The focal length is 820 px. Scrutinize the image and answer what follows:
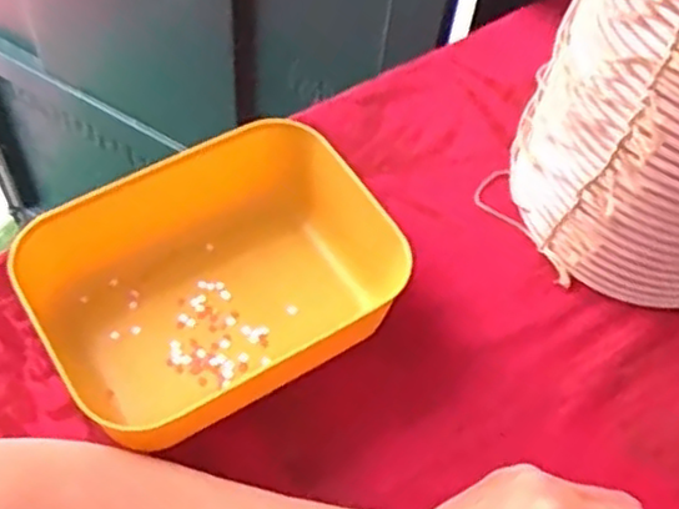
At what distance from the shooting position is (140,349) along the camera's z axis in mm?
459

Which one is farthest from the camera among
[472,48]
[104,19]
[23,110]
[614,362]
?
[23,110]

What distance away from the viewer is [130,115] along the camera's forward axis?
3.578 feet

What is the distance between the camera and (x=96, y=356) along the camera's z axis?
45.0cm

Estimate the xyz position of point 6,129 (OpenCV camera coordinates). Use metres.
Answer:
(-0.554, -0.208, 1.351)

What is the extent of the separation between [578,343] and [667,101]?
0.527 feet

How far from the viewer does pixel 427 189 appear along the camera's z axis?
552 mm

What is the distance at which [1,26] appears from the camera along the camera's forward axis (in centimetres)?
115.5

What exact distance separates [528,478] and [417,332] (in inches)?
5.52

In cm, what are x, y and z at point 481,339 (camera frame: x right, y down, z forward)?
(8.3, 5.1, 48.7)

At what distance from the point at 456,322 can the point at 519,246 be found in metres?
0.07

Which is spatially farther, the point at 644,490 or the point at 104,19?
the point at 104,19

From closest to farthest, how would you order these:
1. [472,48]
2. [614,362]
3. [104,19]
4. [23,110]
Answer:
[614,362] < [472,48] < [104,19] < [23,110]

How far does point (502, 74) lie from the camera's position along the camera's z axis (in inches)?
24.09

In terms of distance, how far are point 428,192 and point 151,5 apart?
0.48 metres

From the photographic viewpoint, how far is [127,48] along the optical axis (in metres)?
0.97

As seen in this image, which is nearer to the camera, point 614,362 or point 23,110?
point 614,362

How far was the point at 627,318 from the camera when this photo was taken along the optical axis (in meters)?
0.50

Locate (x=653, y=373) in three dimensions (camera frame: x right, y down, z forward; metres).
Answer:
(0.181, 0.070, 0.483)

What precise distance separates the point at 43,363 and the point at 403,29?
16.30 inches

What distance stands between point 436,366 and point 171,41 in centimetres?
61.2

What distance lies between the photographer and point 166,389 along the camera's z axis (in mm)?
450
